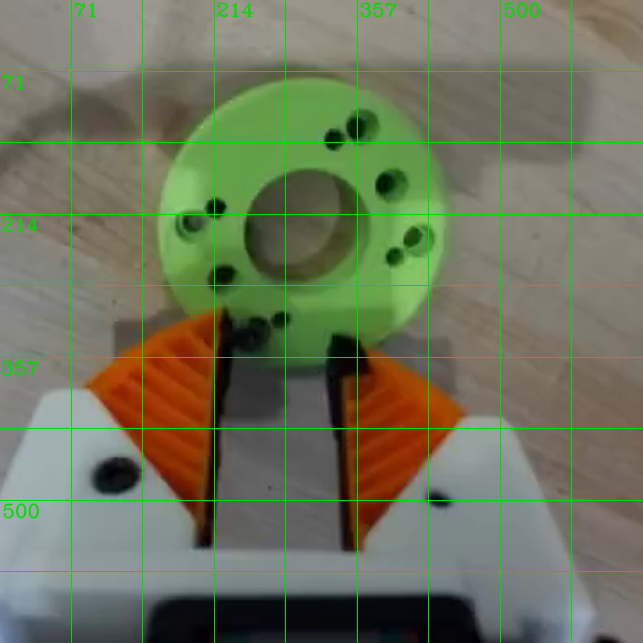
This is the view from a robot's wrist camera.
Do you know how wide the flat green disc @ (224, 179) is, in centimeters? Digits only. 8.5
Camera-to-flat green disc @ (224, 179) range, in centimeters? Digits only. 18.8
